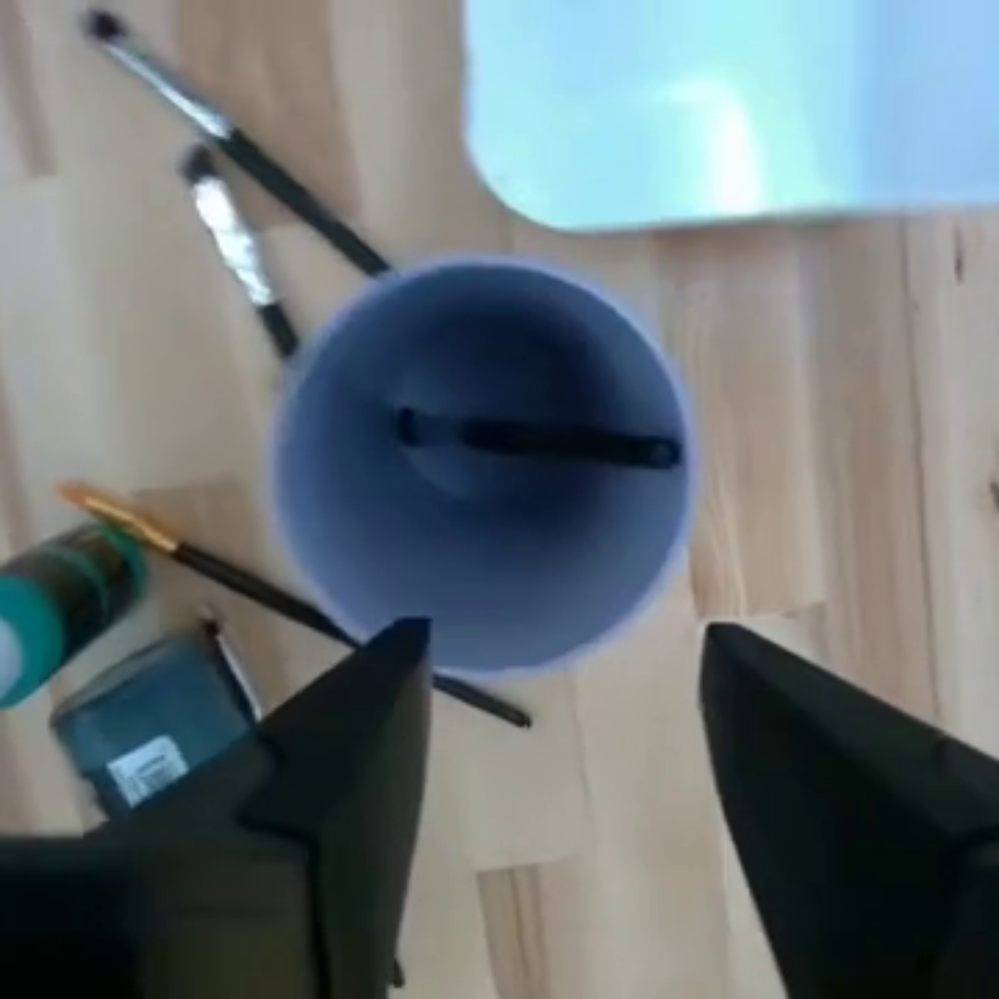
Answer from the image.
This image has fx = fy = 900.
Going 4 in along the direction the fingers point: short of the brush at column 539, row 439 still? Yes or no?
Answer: Yes.
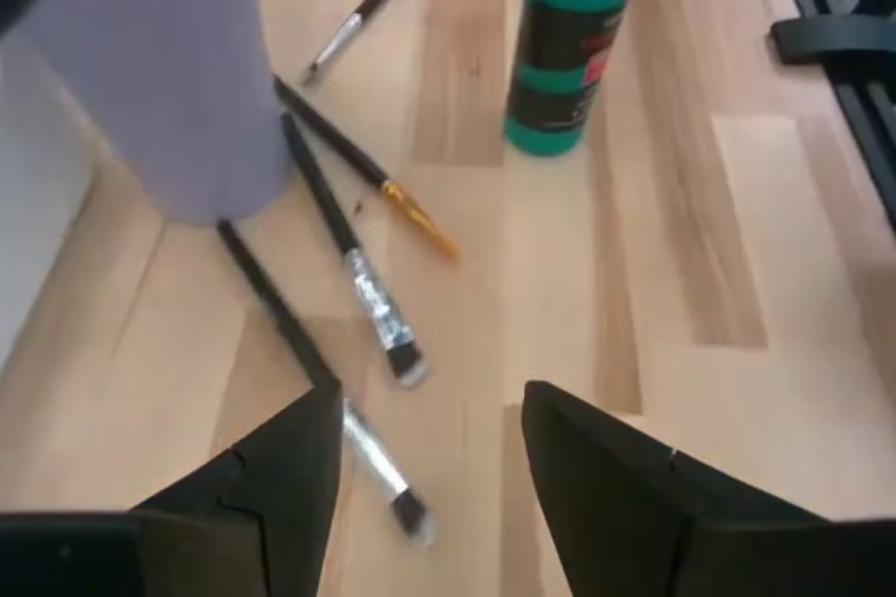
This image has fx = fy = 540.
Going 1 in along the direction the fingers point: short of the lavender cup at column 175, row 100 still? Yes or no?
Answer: Yes.
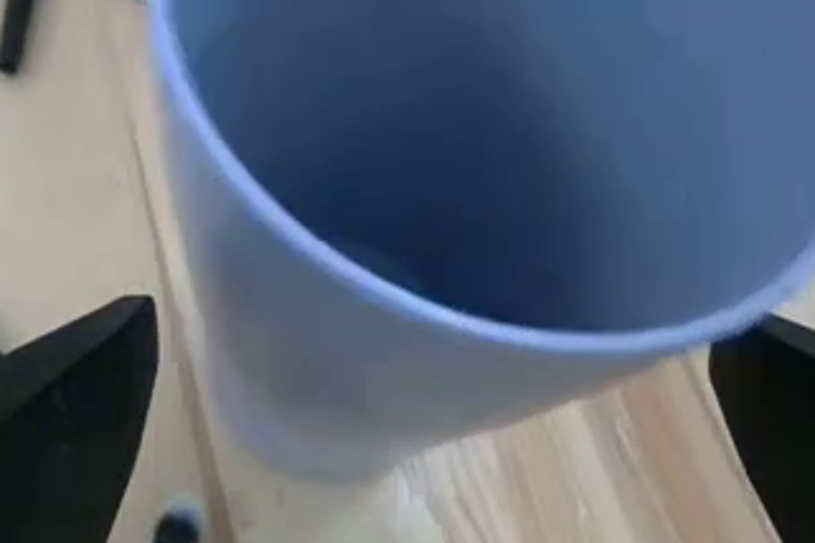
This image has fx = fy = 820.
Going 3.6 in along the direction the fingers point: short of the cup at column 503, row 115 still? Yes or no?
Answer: No.
